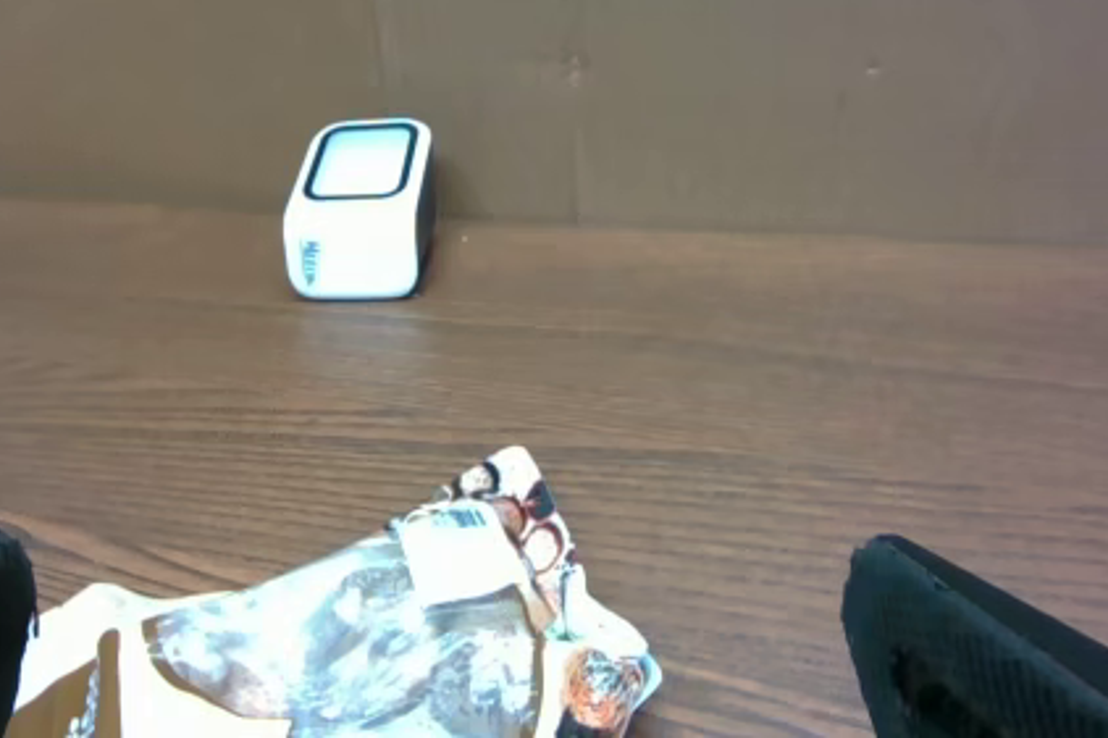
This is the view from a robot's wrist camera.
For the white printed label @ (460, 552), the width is 3.7 cm.
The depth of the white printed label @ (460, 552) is 30.9 cm.
